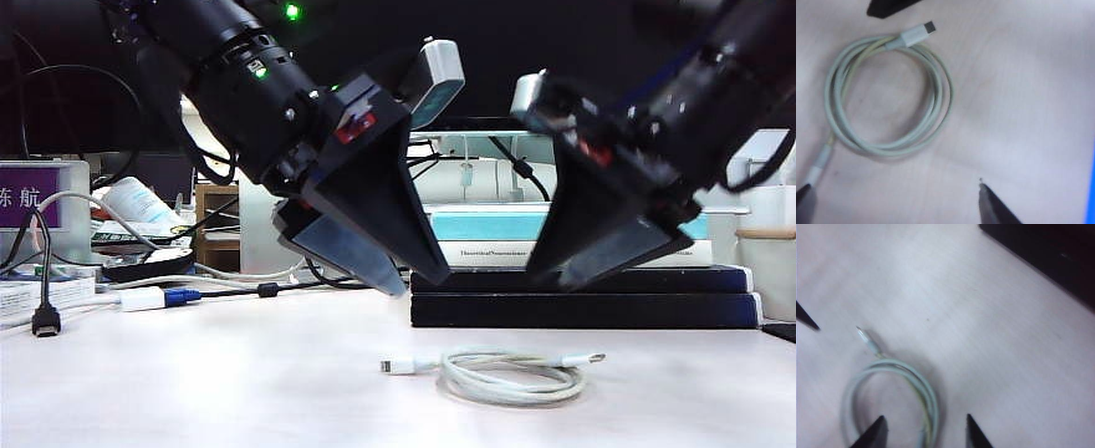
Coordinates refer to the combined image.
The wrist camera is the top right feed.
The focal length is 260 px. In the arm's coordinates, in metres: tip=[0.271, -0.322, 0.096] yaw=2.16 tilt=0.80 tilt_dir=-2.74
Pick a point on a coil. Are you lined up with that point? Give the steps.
Coil: at (887, 95)
Where the gripper would land, going straight down: (883, 179)
Gap right in the image ≈ -0.001 m
Gap up in the image ≈ 0.052 m
Image right, in the arm's axes = (cos(yaw), sin(yaw)) = (cos(2.16), sin(2.16)) = (-0.556, 0.831)
Image up, in the arm's axes = (-sin(yaw), cos(yaw)) = (-0.831, -0.556)
Move = gap right × image right + gap up × image up = -0.001 × (-0.556, 0.831) + 0.052 × (-0.831, -0.556) = (-0.043, -0.030) m
Target = tip + move = (0.271, -0.322) + (-0.043, -0.030) = (0.228, -0.352) m
Length of the move = √((-0.043)² + (-0.030)²) = 0.052 m
Lined up (within 0.02 m)? 0.052 ≥ 0.02, so no
